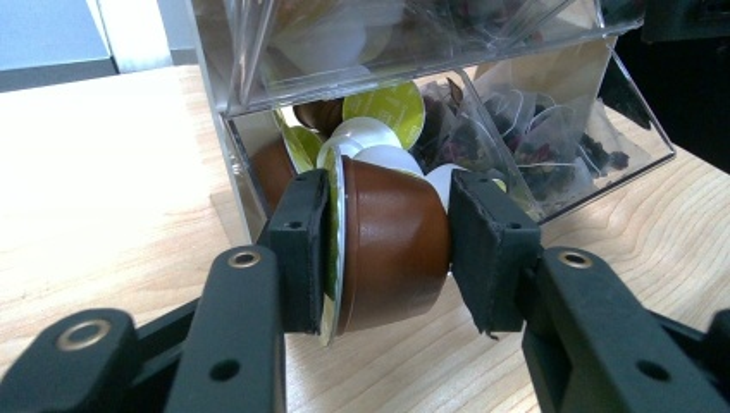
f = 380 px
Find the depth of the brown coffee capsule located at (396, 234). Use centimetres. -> 9.2 centimetres
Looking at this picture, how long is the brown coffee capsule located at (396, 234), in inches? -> 1.6 inches
